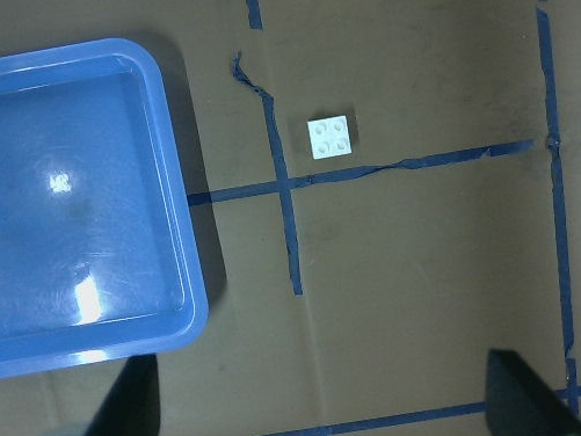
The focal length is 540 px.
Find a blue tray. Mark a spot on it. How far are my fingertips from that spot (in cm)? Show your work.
Where the fingertips would meet: pixel (320, 367), depth ≈ 16.0 cm
Blue tray: pixel (51, 253), depth ≈ 47.9 cm
Ahead = object depth − fingertip depth = 47.9 − 16.0 = 31.9 cm
Right of the fingertips ≈ -21.9 cm
Down from the fingertips ≈ 1.9 cm
Distance = √(ahead² + right² + down²) = √(31.9² + (-21.9)² + 1.9²) = 38.7 cm
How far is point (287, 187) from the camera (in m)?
0.474
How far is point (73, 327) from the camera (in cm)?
49.0
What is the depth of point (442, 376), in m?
0.503
